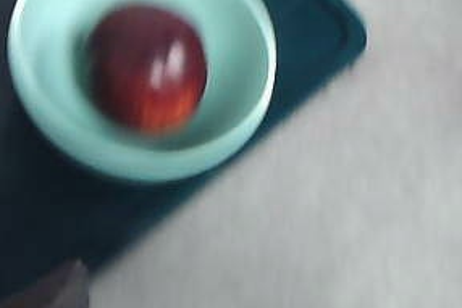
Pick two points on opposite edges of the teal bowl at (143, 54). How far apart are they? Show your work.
Real size ≈ 12.5 cm
Opposite edges: (8, 54), (275, 54)
Size in pixels = 275 − 8 = 267 px
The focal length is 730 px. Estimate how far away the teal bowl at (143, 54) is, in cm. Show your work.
Depth = focal length × real size / size in pixels = 730 × 12.5 / 267 = 34.2 cm
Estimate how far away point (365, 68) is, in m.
0.450
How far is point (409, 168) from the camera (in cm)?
42.9
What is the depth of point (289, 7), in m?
0.447
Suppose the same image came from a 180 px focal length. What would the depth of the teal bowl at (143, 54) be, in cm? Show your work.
Depth = focal length × real size / size in pixels = 180 × 12.5 / 267 = 8.4 cm
